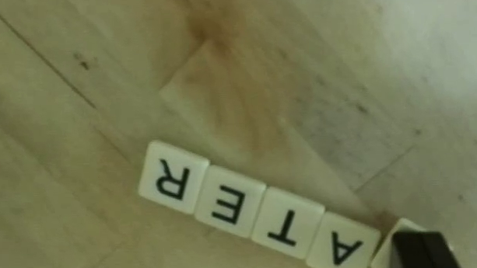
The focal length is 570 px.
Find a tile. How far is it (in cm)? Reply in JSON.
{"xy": [229, 201], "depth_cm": 17.4}
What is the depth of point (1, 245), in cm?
19.7
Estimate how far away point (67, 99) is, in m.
0.173
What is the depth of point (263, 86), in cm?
16.3
